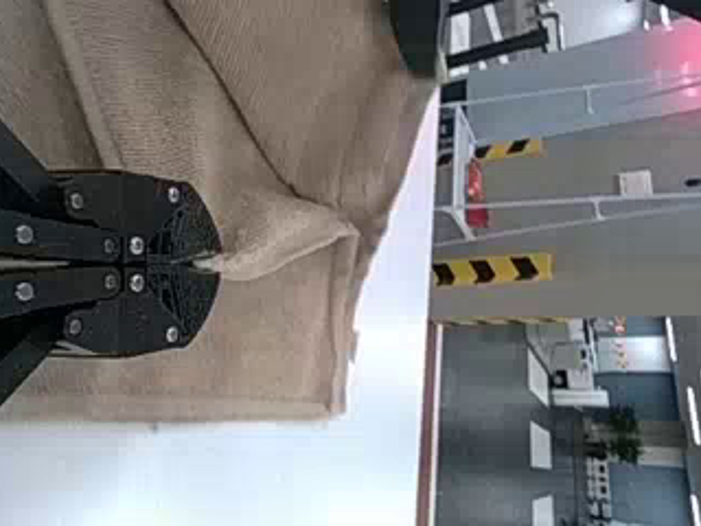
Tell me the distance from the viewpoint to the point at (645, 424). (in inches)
Roughly 492.6in.
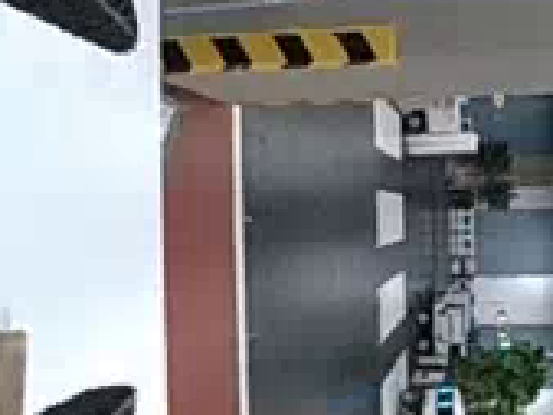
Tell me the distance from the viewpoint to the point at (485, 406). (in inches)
Roughly 338.8in.
